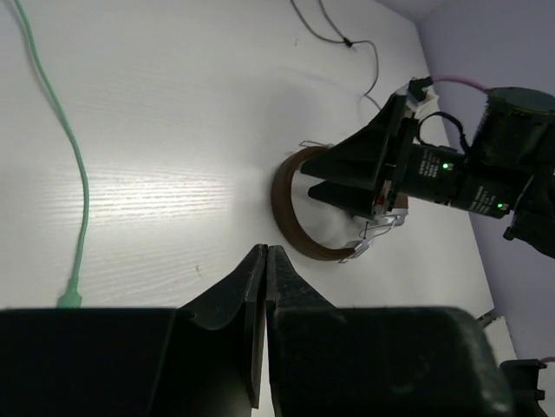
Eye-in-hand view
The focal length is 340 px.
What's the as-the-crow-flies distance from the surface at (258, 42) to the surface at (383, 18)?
41.1 centimetres.
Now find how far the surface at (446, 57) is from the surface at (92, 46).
77.5 centimetres.
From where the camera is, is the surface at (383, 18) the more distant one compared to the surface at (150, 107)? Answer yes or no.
Yes.
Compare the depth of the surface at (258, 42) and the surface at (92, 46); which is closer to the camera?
The surface at (92, 46).
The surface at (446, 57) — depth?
79.8 centimetres.
